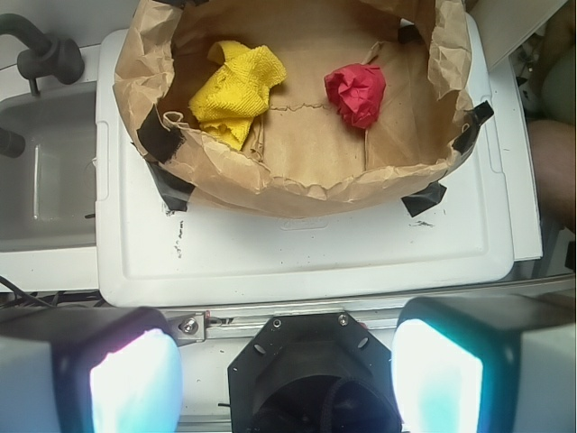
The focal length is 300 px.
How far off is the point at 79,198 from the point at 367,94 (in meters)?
0.304

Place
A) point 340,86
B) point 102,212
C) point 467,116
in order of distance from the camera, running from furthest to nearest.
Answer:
point 102,212 → point 340,86 → point 467,116

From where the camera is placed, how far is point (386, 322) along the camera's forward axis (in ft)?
0.925

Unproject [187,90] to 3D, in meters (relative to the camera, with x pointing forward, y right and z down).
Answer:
(0.300, -0.089, -0.133)

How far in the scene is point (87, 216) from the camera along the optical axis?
0.997 feet

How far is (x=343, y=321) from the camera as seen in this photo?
0.861 feet

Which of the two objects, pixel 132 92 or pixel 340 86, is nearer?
pixel 132 92

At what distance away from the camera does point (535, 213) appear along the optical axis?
28.9 cm

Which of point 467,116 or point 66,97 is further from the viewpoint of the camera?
point 66,97

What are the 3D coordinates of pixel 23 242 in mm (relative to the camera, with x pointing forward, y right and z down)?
(304, -273, 23)

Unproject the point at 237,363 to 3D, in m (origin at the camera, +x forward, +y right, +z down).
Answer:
(0.263, -0.033, 0.128)

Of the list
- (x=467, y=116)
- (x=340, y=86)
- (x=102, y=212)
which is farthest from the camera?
(x=102, y=212)

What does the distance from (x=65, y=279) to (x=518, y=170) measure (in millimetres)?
487

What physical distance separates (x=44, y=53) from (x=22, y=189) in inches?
5.83

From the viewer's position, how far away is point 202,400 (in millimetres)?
282

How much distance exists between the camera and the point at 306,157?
0.296 m

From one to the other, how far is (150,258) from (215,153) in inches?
6.81

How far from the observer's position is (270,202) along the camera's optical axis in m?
0.174

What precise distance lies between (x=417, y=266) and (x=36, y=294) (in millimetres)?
397

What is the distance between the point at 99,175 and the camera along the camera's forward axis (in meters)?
0.301

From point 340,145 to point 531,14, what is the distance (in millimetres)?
203

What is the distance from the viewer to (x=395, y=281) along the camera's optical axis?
28.4cm

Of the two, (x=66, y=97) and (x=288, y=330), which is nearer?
(x=288, y=330)
